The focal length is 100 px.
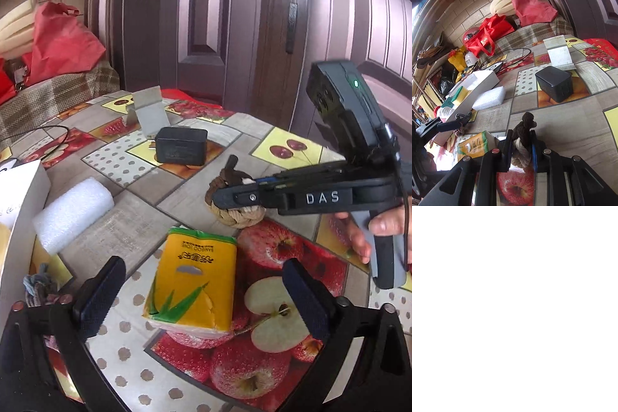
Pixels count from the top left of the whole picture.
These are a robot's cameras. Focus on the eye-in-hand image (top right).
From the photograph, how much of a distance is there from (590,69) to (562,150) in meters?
0.18

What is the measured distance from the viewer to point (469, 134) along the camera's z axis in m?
0.20

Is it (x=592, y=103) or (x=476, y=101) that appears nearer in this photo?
(x=592, y=103)

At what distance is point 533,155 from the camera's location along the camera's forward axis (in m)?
0.07

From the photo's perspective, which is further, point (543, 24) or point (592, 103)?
point (543, 24)

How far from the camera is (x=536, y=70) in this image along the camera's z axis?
0.853 feet

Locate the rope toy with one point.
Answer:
[522, 134]

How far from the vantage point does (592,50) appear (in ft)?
0.63

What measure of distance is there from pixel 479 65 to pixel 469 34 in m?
0.33

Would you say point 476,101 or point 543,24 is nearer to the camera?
point 476,101

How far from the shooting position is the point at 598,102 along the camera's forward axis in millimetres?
107

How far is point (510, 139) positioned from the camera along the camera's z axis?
0.10 metres

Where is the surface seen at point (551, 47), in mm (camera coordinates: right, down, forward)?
(87, -137, 200)

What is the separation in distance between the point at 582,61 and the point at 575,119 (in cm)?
17.5

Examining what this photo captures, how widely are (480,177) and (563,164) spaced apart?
6.3 centimetres

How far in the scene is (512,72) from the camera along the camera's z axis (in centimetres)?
31.7

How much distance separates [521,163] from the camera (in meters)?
0.10

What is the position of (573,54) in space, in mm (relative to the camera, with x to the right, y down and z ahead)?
(171, -146, 225)
